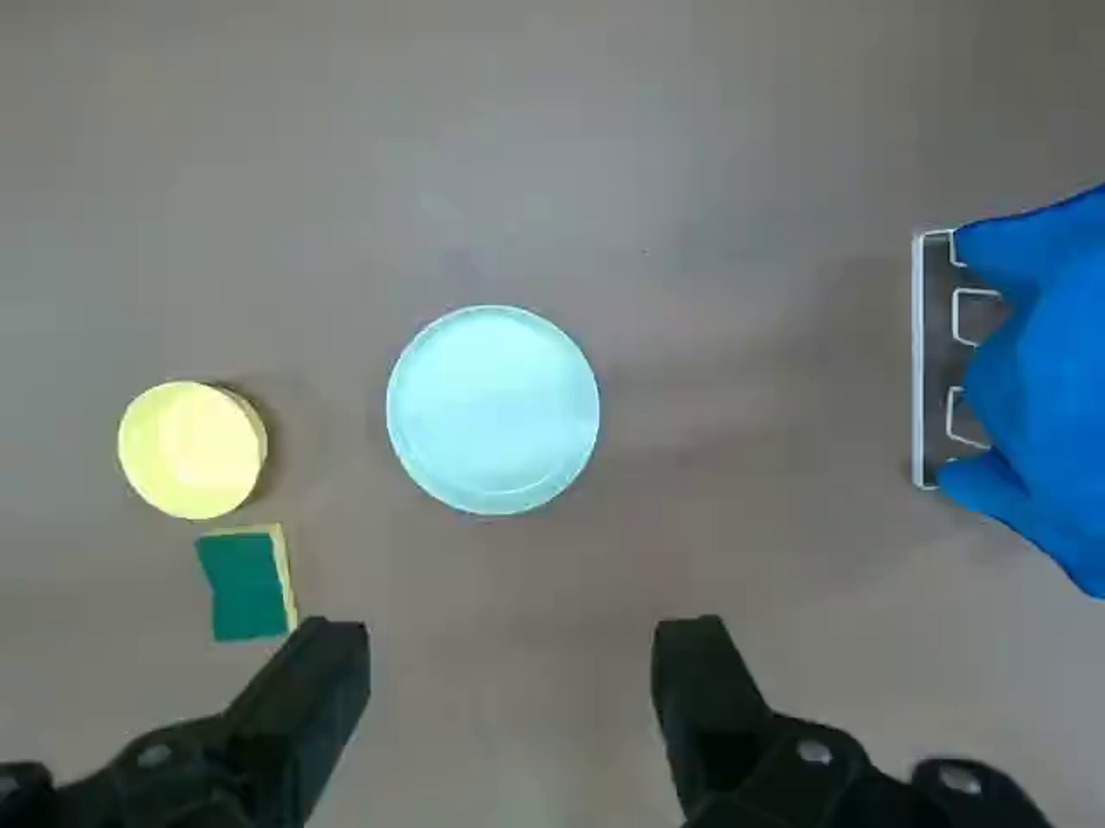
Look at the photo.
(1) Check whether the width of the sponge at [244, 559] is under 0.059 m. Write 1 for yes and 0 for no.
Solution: 0
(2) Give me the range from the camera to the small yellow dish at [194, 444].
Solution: Roughly 0.592 m
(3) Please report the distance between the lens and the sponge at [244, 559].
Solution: Roughly 0.613 m
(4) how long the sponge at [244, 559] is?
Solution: Roughly 0.106 m
